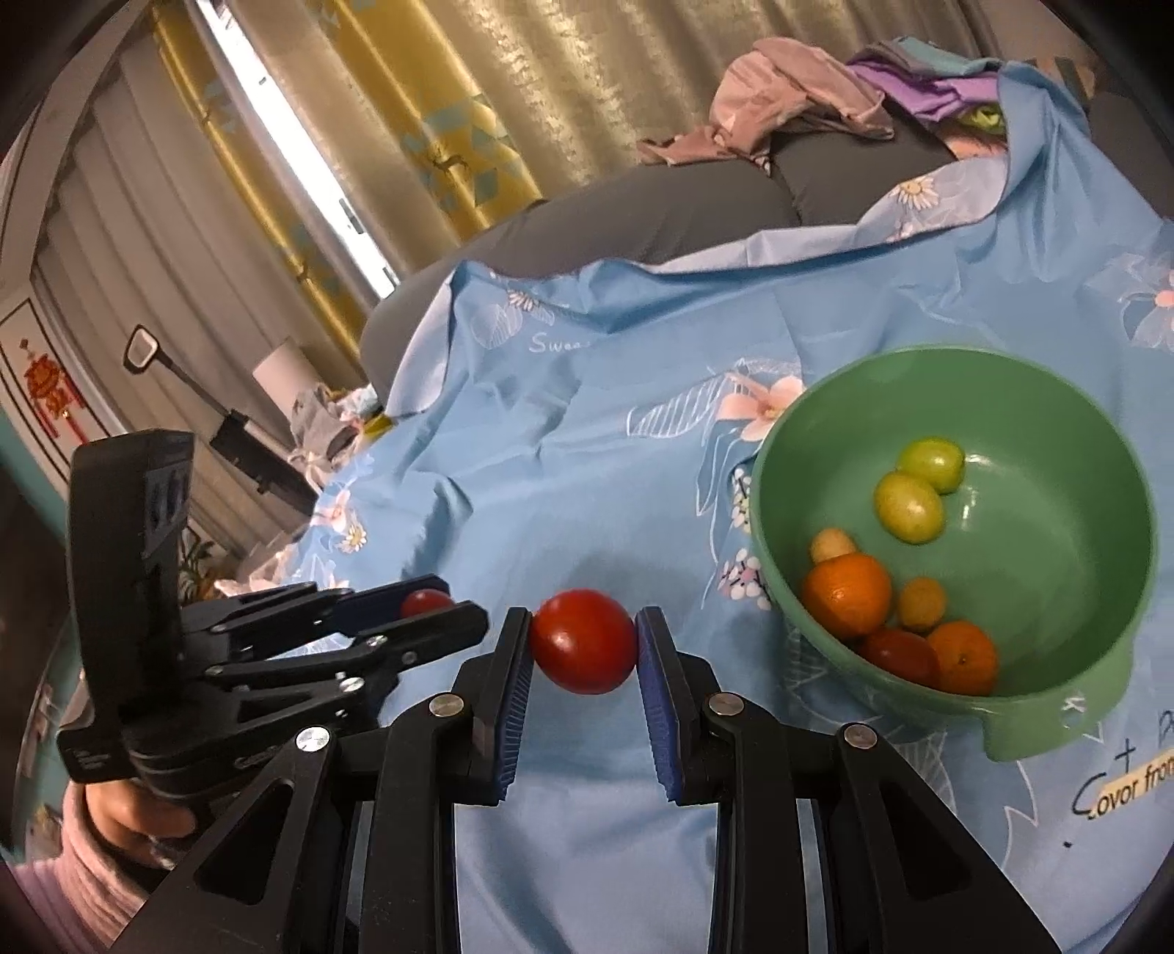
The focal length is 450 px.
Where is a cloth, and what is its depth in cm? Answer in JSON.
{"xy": [577, 445], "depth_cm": 38.9}
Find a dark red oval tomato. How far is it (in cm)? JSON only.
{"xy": [580, 634], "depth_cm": 10.9}
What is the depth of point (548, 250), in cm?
57.3
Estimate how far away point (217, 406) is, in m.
1.091
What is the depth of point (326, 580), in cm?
46.6
